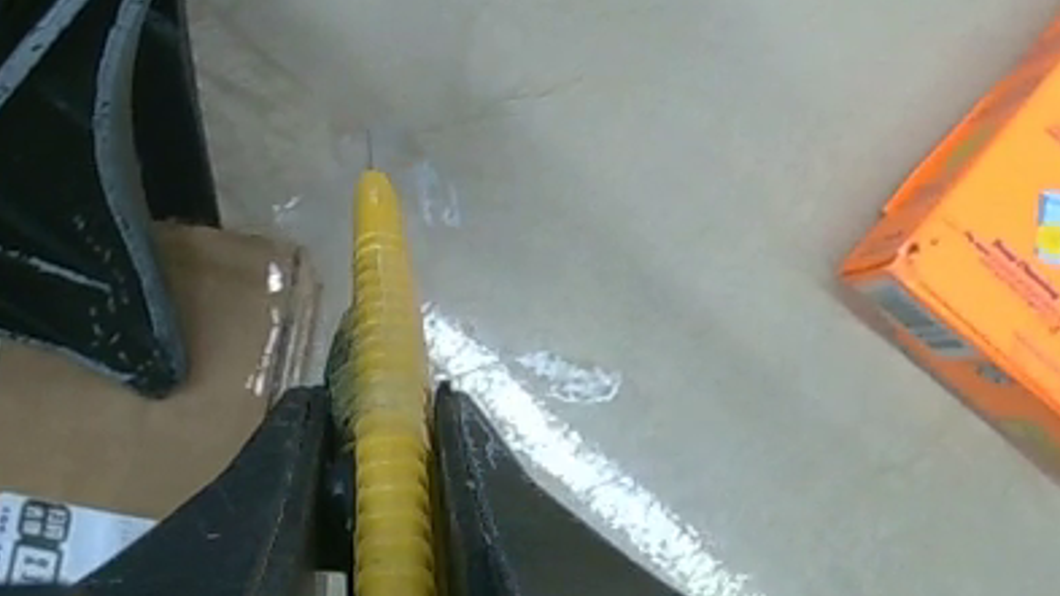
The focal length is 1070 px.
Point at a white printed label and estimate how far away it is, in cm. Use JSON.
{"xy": [913, 316], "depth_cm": 31.4}
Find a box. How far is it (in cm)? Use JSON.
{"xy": [1050, 262], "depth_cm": 30.1}
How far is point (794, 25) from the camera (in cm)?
35.4
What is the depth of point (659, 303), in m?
0.343
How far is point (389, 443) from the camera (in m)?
0.123
